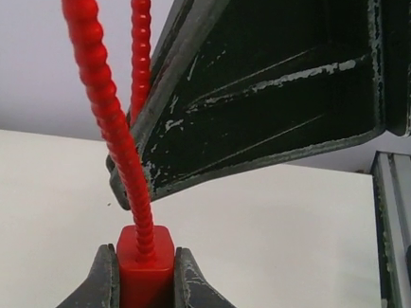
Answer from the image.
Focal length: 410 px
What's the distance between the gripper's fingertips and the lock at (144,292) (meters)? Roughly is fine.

approx. 0.03 meters

